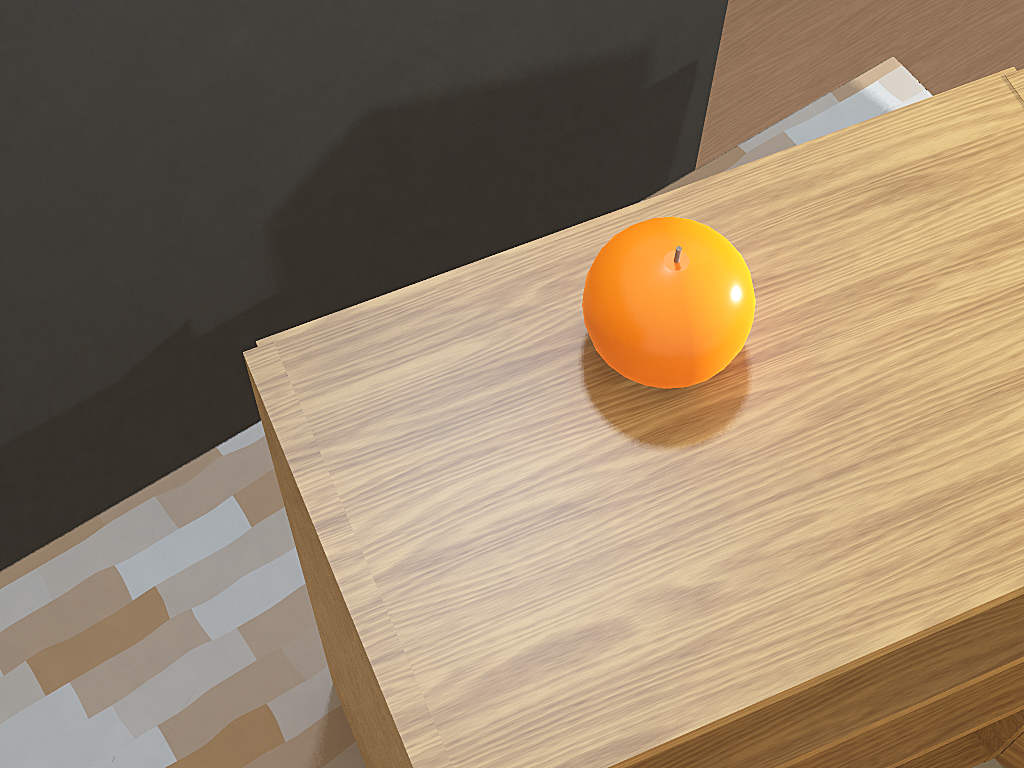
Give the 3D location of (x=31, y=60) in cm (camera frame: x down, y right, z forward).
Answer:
(-23.8, -35.3, 120.1)

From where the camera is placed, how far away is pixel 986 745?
119.5cm

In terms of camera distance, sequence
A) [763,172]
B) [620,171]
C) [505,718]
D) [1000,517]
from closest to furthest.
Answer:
[505,718] < [1000,517] < [763,172] < [620,171]

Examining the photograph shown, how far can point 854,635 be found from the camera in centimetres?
71.3

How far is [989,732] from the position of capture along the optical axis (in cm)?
118.2

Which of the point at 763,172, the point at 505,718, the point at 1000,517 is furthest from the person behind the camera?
the point at 763,172

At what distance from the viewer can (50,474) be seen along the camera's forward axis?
5.477ft

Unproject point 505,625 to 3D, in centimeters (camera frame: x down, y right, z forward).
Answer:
(10.5, -0.3, 71.3)

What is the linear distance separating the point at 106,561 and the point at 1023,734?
0.696 meters

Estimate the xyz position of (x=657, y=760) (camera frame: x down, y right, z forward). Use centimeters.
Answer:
(19.7, 7.6, 85.5)

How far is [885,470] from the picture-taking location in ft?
2.460

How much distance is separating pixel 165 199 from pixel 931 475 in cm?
86.3

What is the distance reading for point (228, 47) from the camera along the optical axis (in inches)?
51.99

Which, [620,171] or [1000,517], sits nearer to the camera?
[1000,517]

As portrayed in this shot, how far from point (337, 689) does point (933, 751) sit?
43.9 cm

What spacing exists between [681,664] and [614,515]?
7.4cm

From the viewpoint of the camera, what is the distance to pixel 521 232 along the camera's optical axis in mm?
1874

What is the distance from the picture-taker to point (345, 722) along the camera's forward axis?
121.9 cm

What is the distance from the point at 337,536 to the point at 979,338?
31.9 centimetres

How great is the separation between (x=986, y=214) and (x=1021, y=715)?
449 millimetres

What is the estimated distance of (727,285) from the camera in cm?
71.7

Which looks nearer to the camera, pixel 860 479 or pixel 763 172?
pixel 860 479

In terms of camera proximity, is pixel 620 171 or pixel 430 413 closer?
pixel 430 413
